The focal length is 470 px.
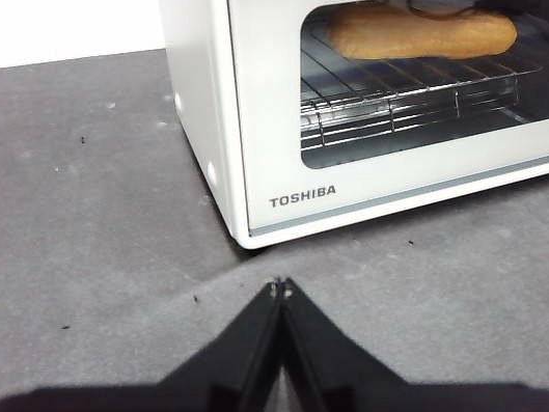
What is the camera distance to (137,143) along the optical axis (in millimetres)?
434

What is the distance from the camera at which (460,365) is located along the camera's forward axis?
23.2 cm

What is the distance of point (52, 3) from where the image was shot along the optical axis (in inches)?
23.62

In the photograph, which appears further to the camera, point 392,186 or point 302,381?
point 392,186

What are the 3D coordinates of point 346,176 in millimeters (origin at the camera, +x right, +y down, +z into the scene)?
(42, -17, 272)

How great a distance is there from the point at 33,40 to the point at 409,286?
0.58 m

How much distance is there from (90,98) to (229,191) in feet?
1.15

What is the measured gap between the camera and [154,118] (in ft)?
1.57

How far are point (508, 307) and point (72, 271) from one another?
25.8 cm

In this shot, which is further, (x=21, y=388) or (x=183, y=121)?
(x=183, y=121)

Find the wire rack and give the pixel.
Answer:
[397,89]

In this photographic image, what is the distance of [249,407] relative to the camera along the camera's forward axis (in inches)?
3.17

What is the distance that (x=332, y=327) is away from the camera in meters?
0.10

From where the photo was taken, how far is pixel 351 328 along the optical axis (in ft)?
0.83

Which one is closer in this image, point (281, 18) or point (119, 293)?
point (281, 18)

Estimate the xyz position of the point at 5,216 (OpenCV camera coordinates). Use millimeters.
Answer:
(-196, 7, 348)

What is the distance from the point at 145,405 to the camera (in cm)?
5.5

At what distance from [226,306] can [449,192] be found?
0.522ft
